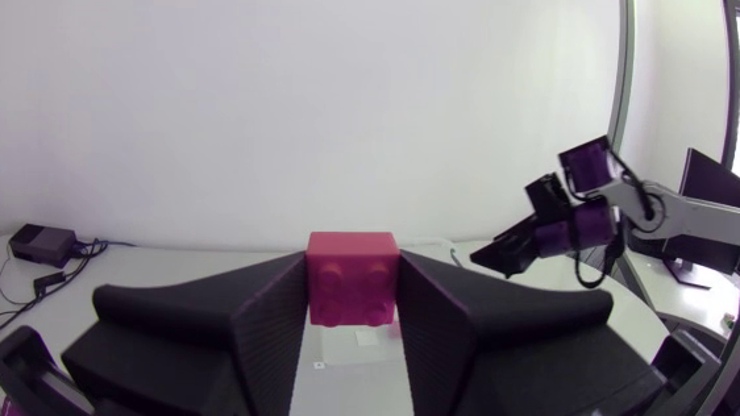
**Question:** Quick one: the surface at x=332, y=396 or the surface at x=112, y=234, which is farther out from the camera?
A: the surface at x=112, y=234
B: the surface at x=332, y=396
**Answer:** A

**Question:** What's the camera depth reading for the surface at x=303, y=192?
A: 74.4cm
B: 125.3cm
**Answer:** A

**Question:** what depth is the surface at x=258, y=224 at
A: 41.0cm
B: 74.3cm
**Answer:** B

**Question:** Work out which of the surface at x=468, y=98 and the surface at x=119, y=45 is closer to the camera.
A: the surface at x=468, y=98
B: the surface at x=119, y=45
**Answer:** B

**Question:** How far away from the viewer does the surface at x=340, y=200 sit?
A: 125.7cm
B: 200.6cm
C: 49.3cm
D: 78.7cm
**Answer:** D

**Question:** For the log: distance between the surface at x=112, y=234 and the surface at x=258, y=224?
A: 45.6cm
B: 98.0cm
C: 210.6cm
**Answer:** A

